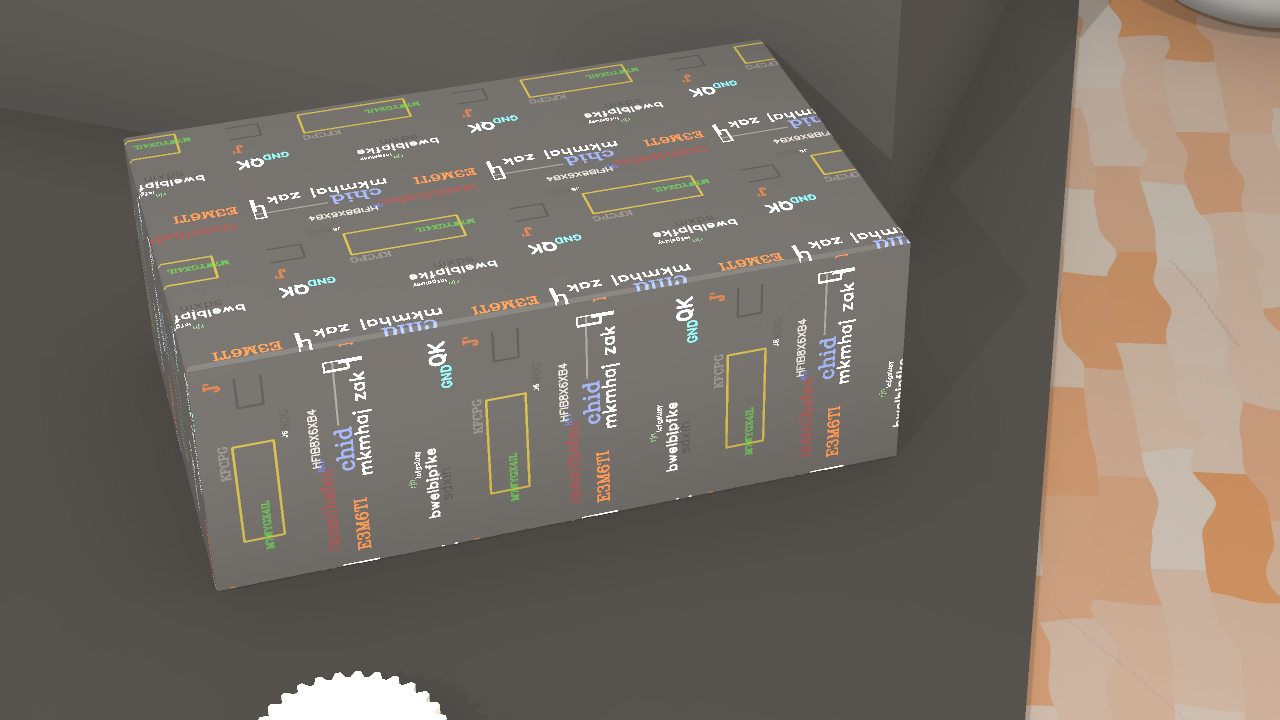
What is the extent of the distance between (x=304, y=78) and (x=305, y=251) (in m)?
0.15

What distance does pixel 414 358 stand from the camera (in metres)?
0.54

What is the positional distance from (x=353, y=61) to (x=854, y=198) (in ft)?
0.58

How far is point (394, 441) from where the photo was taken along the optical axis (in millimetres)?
548

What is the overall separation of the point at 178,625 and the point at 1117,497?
0.727ft

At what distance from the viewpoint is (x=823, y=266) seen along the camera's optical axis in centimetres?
55.6

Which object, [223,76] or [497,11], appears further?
[223,76]

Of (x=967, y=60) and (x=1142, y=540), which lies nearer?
(x=1142, y=540)

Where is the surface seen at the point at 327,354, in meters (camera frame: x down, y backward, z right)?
(-0.001, -0.529, -0.067)

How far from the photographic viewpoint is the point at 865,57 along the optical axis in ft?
2.08

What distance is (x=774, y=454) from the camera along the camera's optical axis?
584 millimetres

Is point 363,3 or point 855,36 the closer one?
point 855,36

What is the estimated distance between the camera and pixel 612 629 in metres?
0.55

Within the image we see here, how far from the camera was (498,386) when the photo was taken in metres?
0.55

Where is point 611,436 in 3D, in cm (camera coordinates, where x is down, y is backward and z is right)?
(1.8, -56.6, -0.7)

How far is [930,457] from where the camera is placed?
59.6 centimetres

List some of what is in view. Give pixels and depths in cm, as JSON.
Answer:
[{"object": "box", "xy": [513, 306], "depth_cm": 53.9}]

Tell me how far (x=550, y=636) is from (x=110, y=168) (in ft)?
0.79
